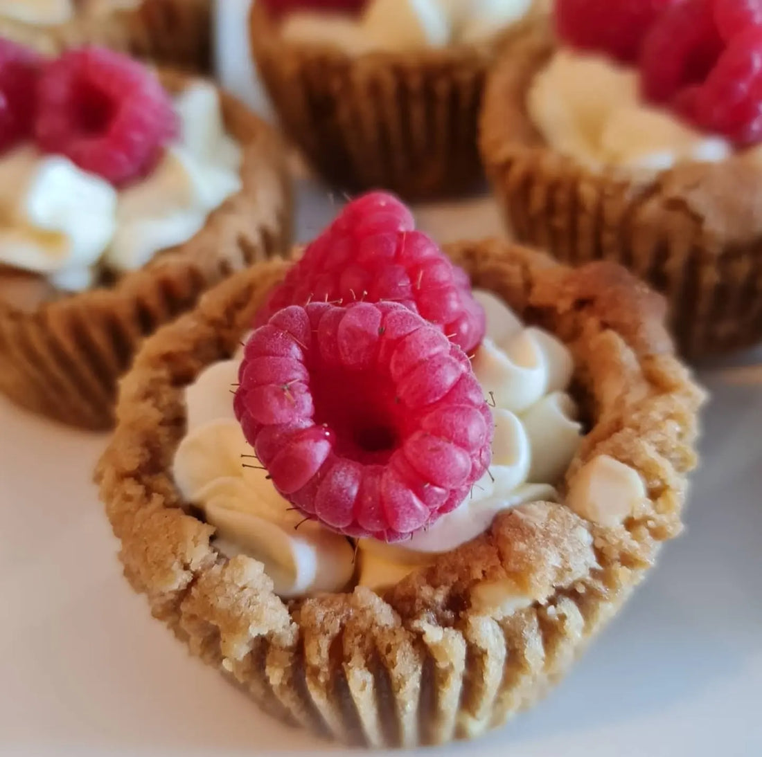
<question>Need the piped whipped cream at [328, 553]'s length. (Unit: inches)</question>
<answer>1.7</answer>
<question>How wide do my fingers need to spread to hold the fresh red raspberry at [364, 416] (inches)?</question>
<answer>0.9</answer>
